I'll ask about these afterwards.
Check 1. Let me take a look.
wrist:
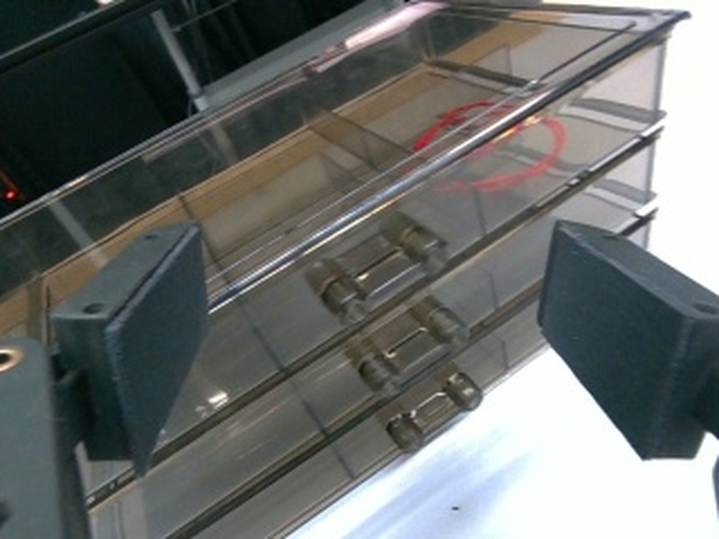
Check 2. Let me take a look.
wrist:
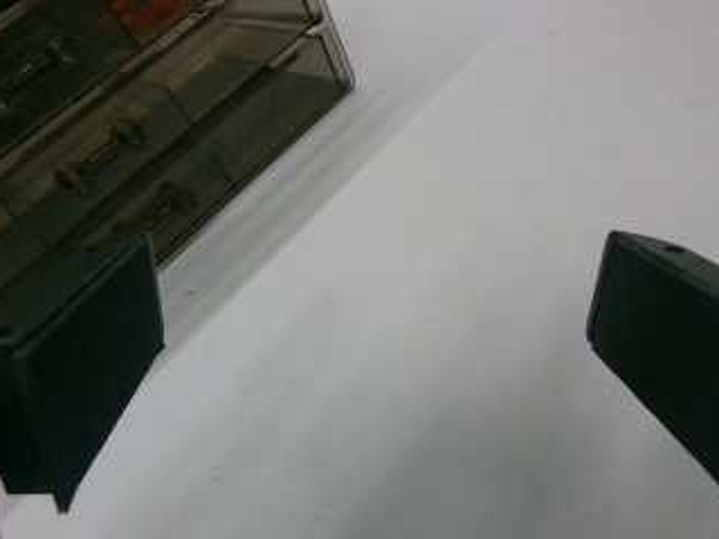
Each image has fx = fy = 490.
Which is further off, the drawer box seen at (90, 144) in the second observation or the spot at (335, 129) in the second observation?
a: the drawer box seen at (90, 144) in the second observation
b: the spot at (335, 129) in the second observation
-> b
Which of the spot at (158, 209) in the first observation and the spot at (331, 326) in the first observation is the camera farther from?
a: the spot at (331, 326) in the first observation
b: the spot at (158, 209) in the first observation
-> b
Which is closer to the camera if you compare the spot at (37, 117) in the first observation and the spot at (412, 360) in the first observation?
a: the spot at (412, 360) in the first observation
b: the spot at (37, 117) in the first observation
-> a
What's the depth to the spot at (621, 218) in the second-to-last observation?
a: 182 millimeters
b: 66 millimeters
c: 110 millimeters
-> a
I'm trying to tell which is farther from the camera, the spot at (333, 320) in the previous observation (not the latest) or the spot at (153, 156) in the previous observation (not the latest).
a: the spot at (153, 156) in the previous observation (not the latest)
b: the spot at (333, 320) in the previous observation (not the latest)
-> a
